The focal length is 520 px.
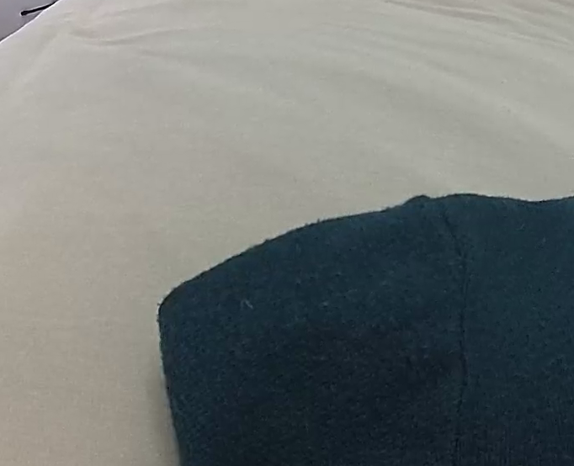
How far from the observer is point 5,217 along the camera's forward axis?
215mm

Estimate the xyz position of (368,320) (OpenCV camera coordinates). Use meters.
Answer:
(0.022, 0.023, 0.134)

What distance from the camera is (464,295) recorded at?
0.454ft

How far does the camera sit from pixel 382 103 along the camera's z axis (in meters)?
0.29

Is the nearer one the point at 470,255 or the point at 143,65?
the point at 470,255

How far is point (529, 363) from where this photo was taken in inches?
4.79

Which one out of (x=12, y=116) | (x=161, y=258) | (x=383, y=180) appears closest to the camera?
(x=161, y=258)

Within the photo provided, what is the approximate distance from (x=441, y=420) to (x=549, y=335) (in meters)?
0.04

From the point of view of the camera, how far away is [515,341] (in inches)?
5.01

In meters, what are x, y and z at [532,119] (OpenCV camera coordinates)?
(0.143, -0.076, 0.285)

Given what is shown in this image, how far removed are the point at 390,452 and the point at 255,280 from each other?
0.06 m

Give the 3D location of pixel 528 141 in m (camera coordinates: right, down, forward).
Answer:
(0.130, -0.056, 0.262)

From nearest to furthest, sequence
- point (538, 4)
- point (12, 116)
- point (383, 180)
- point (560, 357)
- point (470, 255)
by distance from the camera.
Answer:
point (560, 357), point (470, 255), point (383, 180), point (12, 116), point (538, 4)

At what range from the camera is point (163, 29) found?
0.41 meters

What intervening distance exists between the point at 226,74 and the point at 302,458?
25.9 cm

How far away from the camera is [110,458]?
0.12 m

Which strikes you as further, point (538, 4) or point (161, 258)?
point (538, 4)

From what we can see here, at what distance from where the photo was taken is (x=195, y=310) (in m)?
0.15

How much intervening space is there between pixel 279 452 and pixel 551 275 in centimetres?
9.8

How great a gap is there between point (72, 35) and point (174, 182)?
0.30m

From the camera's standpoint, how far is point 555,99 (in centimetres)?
31.5

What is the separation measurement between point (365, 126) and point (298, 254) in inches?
5.00

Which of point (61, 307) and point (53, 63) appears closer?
point (61, 307)
